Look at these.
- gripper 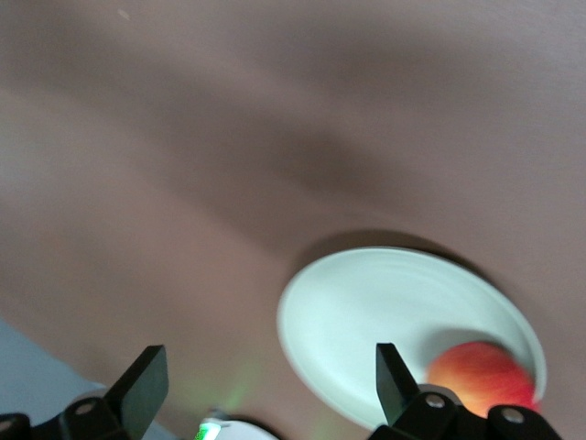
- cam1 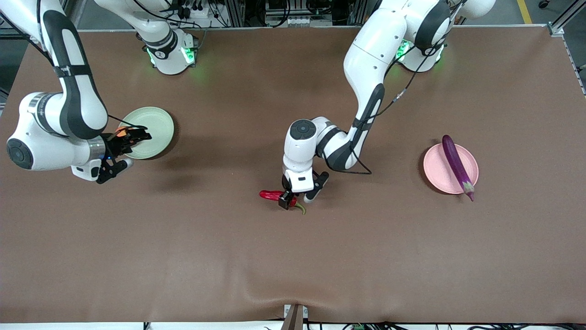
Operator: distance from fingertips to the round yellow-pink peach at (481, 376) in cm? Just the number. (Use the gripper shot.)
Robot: 17.8
